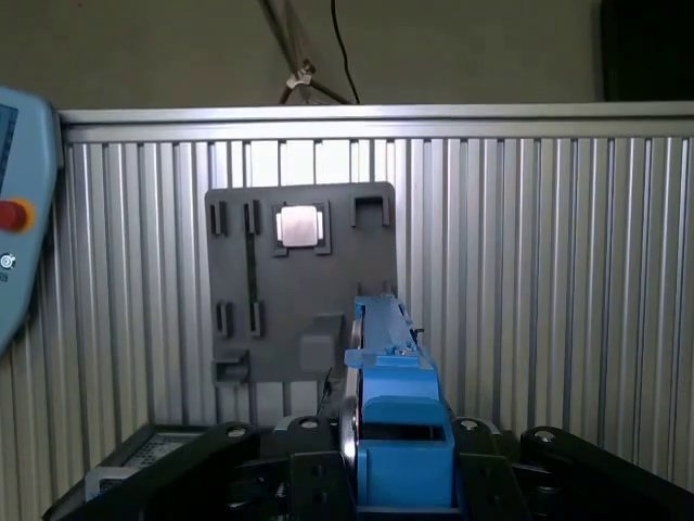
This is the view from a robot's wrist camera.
What is the distance between the camera and the disk seen at x=348, y=431?
A: 113 mm B: 216 mm
A
How far is the point at x=335, y=275 from me, looking through this camera?
A: 128 mm B: 467 mm C: 244 mm
B
Find the distance between the point at x=418, y=40 and the camera.
A: 1235 mm B: 657 mm
A
What's the camera depth reading for the point at x=548, y=183?
A: 82 mm B: 147 mm C: 465 mm D: 261 mm
C
How far is the point at x=537, y=370 from where the picture was taken?
A: 257 mm B: 474 mm C: 139 mm D: 75 mm
B
